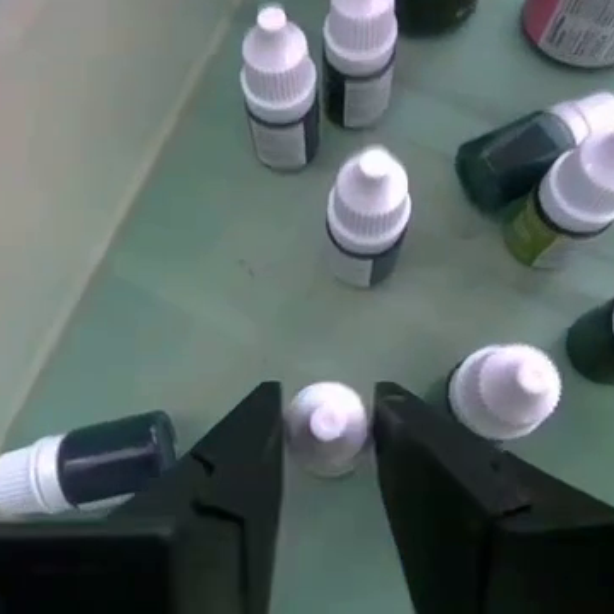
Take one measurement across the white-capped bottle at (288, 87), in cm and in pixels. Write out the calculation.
Actual span: about 1.7 cm
Endpoints: (243, 89), (316, 86)
Apparent span = sqrt((316 - 243)^2 + (89 - 86)^2) = 73 px
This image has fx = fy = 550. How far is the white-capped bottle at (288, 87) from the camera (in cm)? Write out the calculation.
Depth = focal length * actual span / apparent span = 550 * 1.7 / 73 = 12.8 cm
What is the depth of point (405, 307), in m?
0.147
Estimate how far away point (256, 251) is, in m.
0.153
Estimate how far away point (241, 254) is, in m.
0.153
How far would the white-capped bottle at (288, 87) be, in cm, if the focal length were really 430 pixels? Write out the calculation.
Depth = focal length * actual span / apparent span = 430 * 1.7 / 73 = 10.0 cm
